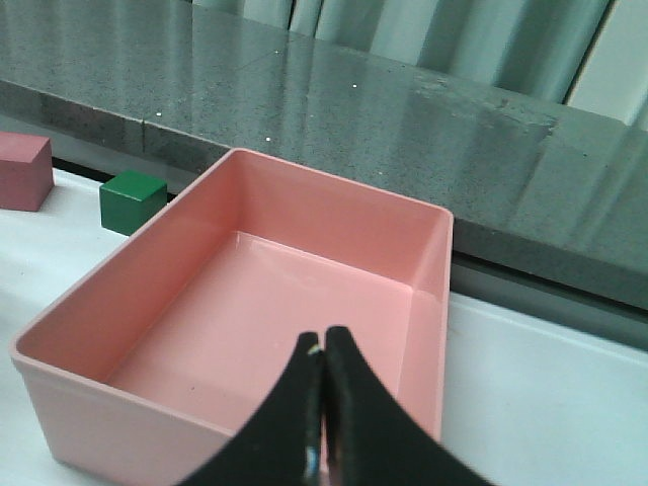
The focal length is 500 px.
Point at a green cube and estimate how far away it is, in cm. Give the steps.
Location: (134, 194)
Endpoints: (121, 232), (139, 173)
Apparent size = √((139 - 121)² + (232 - 173)²) = 62 px
Actual size ≈ 6.6 cm
Depth = focal length · actual size / apparent size = 500 · 6.6 / 62 = 53.2 cm
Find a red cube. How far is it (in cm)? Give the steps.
Location: (25, 154)
Endpoints: (26, 135), (26, 210)
Apparent size = 210 - 135 = 75 px
Actual size ≈ 8.0 cm
Depth = focal length · actual size / apparent size = 500 · 8.0 / 75 = 53.3 cm
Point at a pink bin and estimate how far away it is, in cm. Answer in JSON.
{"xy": [149, 363], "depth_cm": 39.2}
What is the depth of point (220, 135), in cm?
55.5
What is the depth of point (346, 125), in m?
0.673
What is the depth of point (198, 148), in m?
0.543
